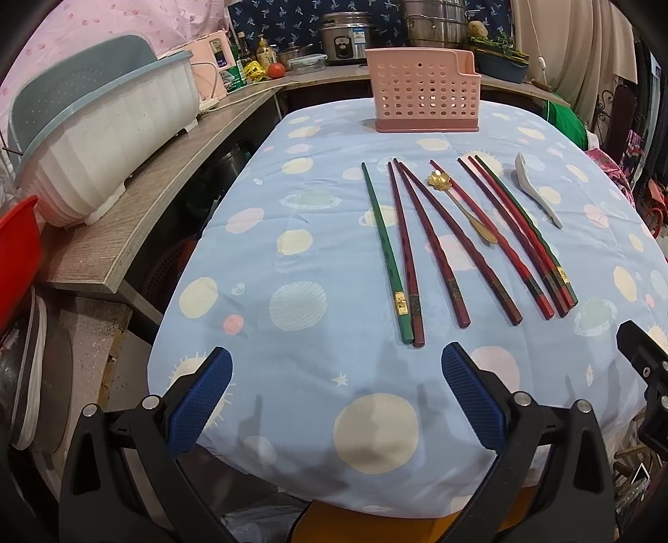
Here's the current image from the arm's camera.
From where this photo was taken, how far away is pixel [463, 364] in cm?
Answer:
The distance from the camera to pixel [463, 364] is 9.1cm.
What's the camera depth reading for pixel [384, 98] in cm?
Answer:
The distance from the camera to pixel [384, 98] is 34.0cm.
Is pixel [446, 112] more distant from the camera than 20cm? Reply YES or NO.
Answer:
YES
